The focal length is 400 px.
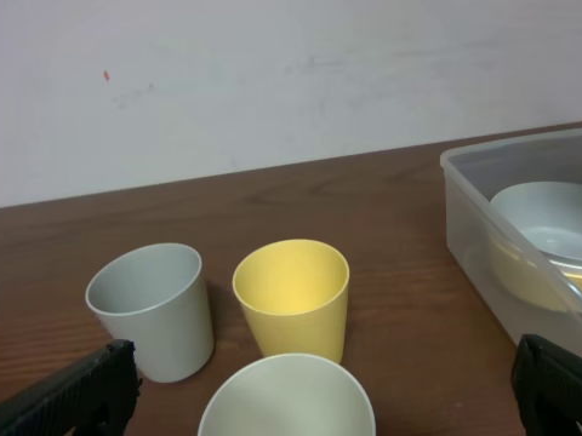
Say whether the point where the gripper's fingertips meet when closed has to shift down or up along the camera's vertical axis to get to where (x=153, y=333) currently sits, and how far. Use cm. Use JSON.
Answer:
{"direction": "down", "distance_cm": 4.1}

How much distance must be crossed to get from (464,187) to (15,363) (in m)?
0.393

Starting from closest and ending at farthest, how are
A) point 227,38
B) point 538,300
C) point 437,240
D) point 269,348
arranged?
point 538,300, point 269,348, point 437,240, point 227,38

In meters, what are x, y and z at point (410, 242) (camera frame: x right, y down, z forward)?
(0.125, 0.026, 0.404)

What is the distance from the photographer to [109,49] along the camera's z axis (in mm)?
504

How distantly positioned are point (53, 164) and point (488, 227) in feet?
1.880

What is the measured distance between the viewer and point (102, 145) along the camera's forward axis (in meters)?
0.568

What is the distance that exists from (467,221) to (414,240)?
10.9cm

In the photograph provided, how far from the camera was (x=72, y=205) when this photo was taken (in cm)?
58.2

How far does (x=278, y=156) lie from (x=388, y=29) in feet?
0.752

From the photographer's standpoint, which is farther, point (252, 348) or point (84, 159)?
point (84, 159)

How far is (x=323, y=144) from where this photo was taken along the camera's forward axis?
584mm

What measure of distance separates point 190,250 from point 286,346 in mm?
100

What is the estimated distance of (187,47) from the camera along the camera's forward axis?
19.98 inches

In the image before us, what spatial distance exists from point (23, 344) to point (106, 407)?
0.341 metres

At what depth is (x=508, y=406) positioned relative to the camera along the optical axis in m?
0.081

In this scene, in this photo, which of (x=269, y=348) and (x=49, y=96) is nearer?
(x=269, y=348)

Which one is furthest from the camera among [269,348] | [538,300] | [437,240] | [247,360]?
[437,240]

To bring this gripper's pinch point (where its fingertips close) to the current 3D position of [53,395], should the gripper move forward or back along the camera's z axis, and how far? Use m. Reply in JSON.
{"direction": "back", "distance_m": 0.024}

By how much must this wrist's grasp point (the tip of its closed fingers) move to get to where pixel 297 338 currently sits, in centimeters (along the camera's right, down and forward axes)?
(-0.1, 4.1, 15.0)

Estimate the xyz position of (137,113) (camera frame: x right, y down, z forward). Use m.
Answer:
(-0.207, -0.142, 0.547)

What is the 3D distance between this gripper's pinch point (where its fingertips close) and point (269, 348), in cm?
17.2

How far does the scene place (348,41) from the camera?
0.512 m

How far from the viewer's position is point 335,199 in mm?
501

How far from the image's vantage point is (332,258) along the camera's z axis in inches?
10.64

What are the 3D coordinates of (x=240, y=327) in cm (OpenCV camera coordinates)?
(-4.2, 9.3, 33.8)

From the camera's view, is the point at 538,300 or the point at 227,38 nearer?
the point at 538,300
